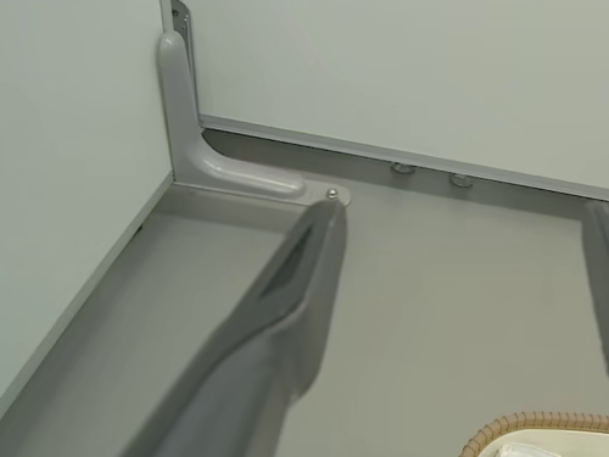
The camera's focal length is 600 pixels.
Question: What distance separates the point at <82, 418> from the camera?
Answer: 64.2 centimeters or so.

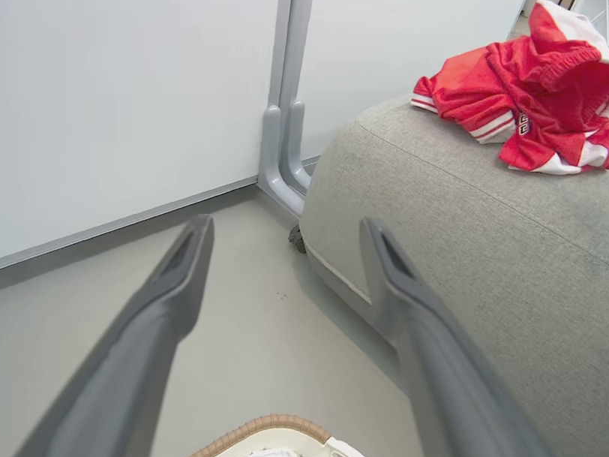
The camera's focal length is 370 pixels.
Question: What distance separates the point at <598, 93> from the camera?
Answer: 38.4 centimeters or so.

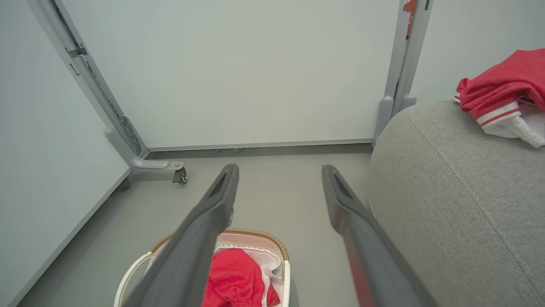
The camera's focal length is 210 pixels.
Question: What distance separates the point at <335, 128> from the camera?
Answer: 76.8 centimeters or so.

